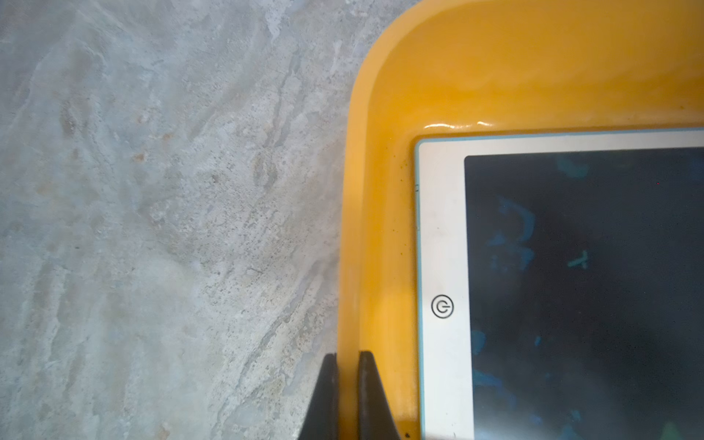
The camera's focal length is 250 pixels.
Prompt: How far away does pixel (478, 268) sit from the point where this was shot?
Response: 5.5 inches, roughly.

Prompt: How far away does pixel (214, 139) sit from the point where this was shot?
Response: 7.1 inches, roughly.

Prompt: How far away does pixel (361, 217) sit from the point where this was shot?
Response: 3.6 inches, roughly.

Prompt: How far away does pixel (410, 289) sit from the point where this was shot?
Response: 6.0 inches, roughly.

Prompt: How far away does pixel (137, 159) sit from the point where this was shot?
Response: 7.3 inches, roughly.

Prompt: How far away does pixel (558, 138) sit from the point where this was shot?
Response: 5.4 inches, roughly.

